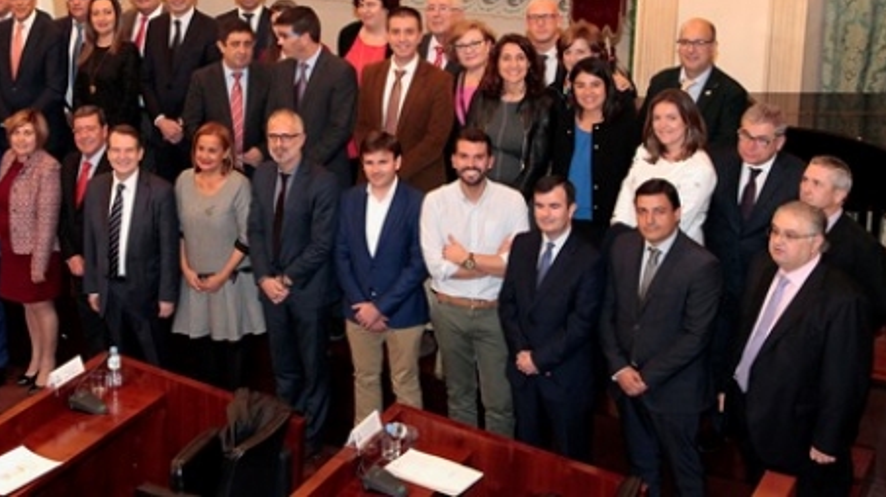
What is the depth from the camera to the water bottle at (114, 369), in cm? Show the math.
Edge pixels: (113, 345), (114, 387)
True span across the line of sight ≈ 16.1 cm
Span in pixels = √((114 − 113)² + (387 − 345)²) = 42 px
Focal length ≈ 1530 px
Distance = focal length × true span / span in pixels = 1530 × 16.1 / 42 = 586.5 cm
